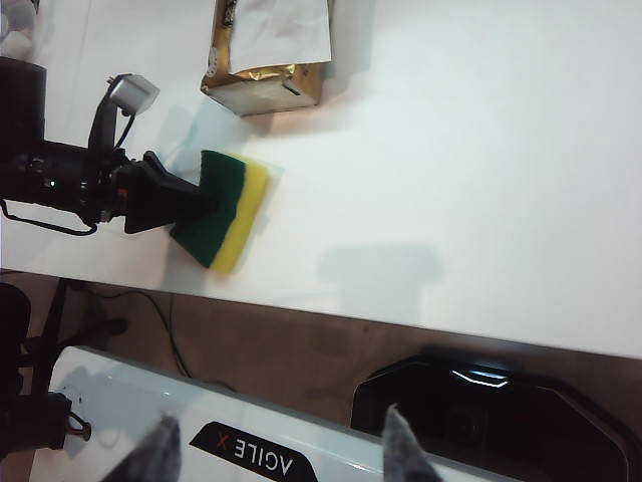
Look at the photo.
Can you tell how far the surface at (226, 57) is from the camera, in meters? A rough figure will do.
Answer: 0.38 m
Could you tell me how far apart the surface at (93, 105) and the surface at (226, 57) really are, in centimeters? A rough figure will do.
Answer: 34 cm
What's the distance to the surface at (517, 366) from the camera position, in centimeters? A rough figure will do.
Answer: 99 cm
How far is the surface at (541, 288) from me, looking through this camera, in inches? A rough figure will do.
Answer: 11 in
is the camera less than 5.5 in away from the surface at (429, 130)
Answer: no
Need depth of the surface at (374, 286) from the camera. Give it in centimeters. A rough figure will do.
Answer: 34 cm
